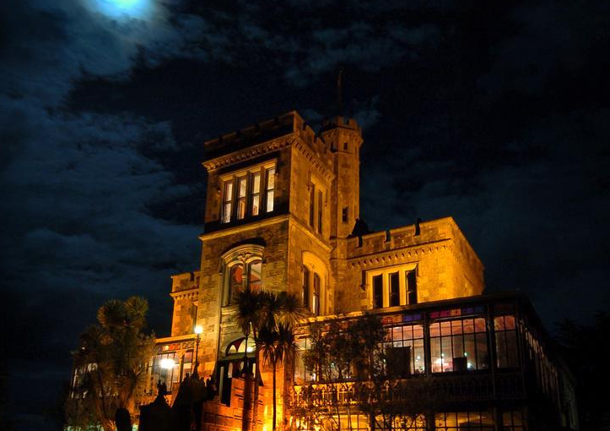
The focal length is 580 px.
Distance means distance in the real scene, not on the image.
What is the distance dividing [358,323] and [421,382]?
351 cm

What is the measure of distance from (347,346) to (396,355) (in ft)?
7.19

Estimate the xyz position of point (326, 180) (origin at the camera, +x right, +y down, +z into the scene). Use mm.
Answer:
(1399, -2329, 38988)

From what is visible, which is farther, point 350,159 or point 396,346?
point 350,159

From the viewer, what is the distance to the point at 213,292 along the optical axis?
3410 centimetres

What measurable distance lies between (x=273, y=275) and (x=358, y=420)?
9.38 m

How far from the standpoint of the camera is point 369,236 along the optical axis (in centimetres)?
3681

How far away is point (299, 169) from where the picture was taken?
3562 centimetres

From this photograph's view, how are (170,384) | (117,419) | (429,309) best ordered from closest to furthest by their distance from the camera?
1. (117,419)
2. (429,309)
3. (170,384)

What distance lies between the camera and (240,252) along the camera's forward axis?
34409mm

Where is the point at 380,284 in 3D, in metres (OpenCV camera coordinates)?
(4.59, 4.22, 35.78)

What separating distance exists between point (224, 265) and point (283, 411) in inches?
409

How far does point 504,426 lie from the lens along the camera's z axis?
23467 mm

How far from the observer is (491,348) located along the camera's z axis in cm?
2465

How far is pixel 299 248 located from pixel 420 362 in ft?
33.4

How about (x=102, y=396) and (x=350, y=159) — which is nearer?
(x=102, y=396)

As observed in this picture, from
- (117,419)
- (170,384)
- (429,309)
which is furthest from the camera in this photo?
(170,384)

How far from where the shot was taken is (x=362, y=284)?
118ft

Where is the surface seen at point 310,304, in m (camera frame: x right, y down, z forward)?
(0.34, 5.27, 34.38)

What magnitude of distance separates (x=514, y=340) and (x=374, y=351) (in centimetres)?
586

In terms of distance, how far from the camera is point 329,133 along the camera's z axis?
1673 inches

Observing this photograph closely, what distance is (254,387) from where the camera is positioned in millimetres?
26618
